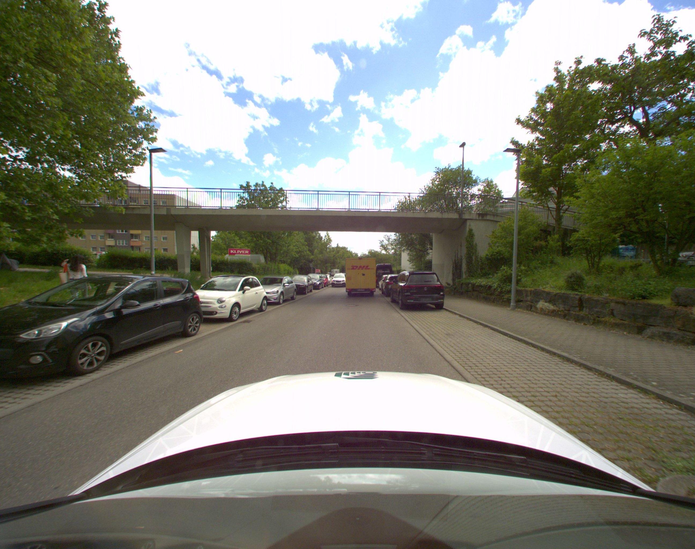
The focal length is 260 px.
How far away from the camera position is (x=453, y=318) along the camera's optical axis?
8.49 metres

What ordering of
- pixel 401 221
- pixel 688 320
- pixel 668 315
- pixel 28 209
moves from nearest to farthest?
1. pixel 688 320
2. pixel 668 315
3. pixel 28 209
4. pixel 401 221

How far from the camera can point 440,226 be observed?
18.2m

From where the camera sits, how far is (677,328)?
17.2 ft

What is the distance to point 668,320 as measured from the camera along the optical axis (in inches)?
213

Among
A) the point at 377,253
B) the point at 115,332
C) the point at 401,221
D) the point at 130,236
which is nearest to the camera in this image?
the point at 115,332

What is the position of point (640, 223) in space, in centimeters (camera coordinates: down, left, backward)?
(-142, -837, -754)

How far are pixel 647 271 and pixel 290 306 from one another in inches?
515

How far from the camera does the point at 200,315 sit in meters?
6.86

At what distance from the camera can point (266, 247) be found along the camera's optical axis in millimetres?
28537

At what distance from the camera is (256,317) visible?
31.3 ft

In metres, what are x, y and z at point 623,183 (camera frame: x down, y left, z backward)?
(-2.41, -7.41, -7.11)

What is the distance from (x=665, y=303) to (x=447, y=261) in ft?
48.0

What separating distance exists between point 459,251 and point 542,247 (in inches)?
186

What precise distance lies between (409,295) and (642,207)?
718cm

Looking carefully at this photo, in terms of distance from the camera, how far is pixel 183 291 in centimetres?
680

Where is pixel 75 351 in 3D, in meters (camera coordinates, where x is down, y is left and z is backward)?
(1.15, 4.11, -3.85)

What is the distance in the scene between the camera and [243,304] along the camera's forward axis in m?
9.16

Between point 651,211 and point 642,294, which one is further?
point 651,211

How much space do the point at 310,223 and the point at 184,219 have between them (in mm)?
7711

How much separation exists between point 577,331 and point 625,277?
3221mm

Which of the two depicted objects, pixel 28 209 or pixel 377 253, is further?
pixel 377 253

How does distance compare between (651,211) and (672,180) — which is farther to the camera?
(651,211)
